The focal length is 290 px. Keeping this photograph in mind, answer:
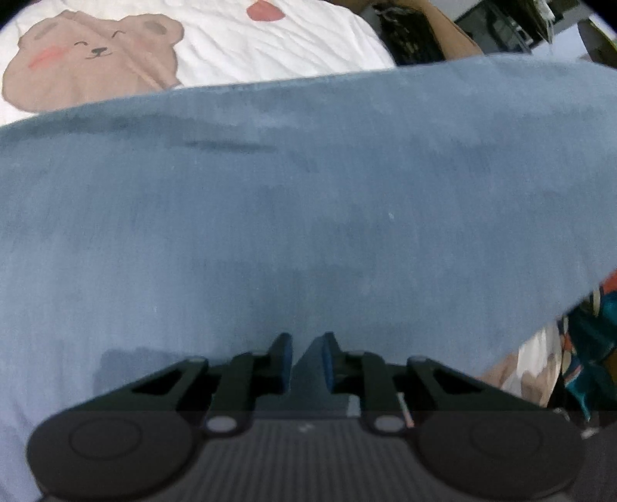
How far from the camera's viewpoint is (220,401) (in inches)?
2.73

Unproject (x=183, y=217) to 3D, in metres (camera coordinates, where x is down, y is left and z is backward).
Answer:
(-0.030, 0.069, -0.150)

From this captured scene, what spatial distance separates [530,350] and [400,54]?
19.93 inches

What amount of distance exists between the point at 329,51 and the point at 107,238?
34.1 centimetres

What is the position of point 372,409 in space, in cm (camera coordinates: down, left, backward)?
(3.6, -1.7, -6.6)

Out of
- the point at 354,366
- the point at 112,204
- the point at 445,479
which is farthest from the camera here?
the point at 112,204

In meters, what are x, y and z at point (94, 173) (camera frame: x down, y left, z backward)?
(-0.057, 0.124, -0.128)

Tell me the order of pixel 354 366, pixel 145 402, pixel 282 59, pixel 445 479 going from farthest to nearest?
pixel 282 59
pixel 354 366
pixel 145 402
pixel 445 479

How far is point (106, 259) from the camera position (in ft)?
0.411

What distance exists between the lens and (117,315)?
123 millimetres

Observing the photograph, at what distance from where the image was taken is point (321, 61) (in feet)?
0.895

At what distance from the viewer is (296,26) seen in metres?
0.281

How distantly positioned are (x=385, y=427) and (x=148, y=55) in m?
0.298

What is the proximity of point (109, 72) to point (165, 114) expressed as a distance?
0.089 metres

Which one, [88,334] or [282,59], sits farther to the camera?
[282,59]

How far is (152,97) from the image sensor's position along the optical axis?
15.2 centimetres

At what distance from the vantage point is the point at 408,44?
0.306 m

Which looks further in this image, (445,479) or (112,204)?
(112,204)

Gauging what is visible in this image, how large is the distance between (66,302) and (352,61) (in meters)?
0.400

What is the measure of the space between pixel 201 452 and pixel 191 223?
129 mm

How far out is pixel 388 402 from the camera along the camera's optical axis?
68mm

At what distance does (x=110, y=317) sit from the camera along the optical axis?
0.395 feet
